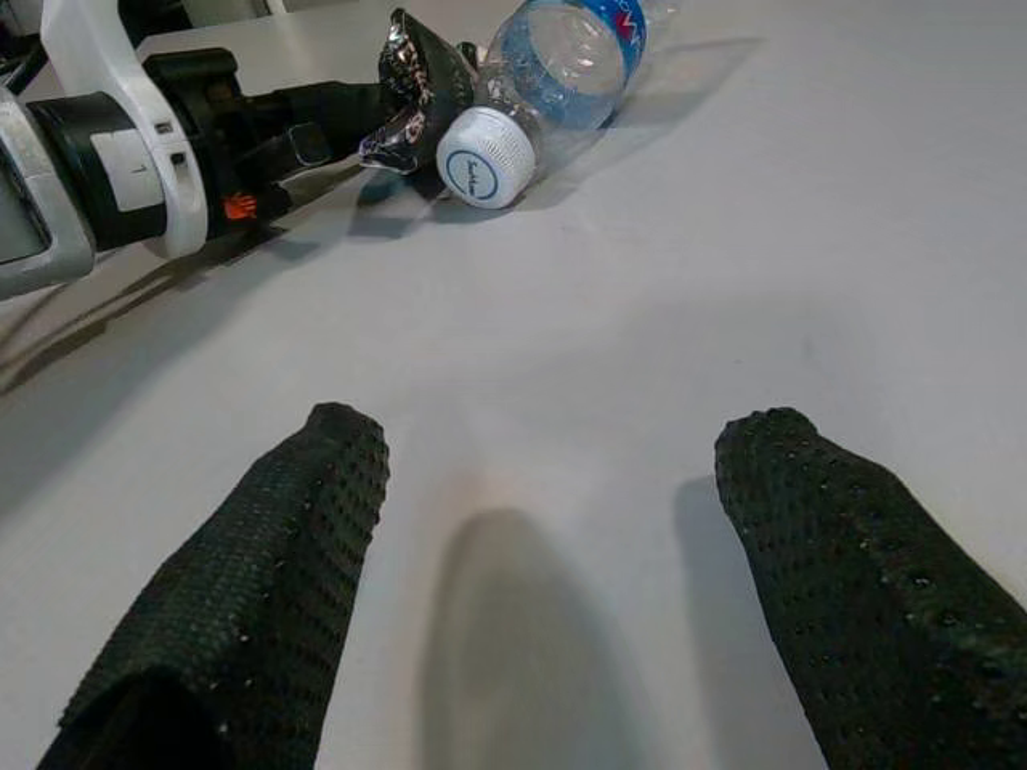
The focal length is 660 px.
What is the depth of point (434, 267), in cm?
22.1
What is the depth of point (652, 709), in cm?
9.9
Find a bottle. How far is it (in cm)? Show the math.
Pixel: (562, 60)
Opposite edges: (487, 56), (602, 123)
Size in the image = √((602 - 487)² + (123 - 56)²) = 133 px
True size ≈ 4.9 cm
Distance = focal length · true size / size in the image = 660 · 4.9 / 133 = 24.3 cm
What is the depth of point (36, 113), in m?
0.194
